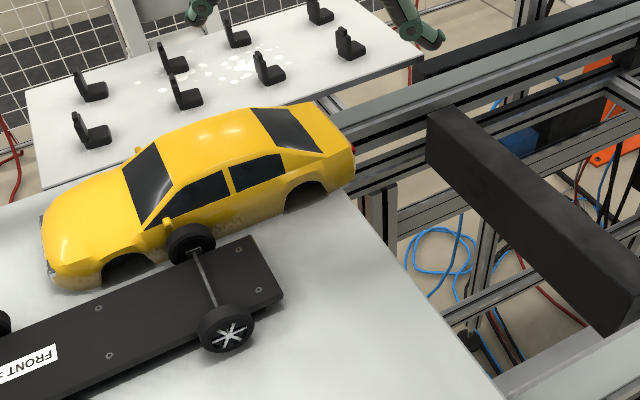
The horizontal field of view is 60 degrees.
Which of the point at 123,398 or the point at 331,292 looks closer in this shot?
the point at 123,398

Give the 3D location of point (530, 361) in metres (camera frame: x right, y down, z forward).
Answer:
(0.465, 0.357, 1.227)

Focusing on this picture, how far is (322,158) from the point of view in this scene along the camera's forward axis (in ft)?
1.540

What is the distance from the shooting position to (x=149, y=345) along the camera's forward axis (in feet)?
1.251

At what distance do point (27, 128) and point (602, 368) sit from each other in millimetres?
2221

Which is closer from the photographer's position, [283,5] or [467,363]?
[467,363]

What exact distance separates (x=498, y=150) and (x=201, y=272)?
319 mm

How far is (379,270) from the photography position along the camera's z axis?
42.9cm

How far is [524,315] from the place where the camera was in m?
1.360

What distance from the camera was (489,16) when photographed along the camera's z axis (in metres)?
2.413

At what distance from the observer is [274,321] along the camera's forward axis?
40.5 cm

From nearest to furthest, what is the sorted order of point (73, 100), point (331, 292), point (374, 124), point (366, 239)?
1. point (331, 292)
2. point (366, 239)
3. point (374, 124)
4. point (73, 100)

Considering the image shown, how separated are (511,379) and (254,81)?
2.914 feet

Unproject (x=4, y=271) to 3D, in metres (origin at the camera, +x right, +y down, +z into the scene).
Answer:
(-0.263, 0.060, 0.463)

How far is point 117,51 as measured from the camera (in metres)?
2.487

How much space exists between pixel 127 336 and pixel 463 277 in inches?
46.79

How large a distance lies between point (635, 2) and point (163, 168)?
2.131ft

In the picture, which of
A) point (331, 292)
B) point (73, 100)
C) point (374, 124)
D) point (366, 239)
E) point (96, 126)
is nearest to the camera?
point (331, 292)

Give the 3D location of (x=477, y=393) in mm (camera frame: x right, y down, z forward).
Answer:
(100, 123, 353)

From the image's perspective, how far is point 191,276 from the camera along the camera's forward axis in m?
0.421

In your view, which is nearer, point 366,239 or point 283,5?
point 366,239

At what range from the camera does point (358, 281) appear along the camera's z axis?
42.3 cm

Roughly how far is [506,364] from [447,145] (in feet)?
2.819
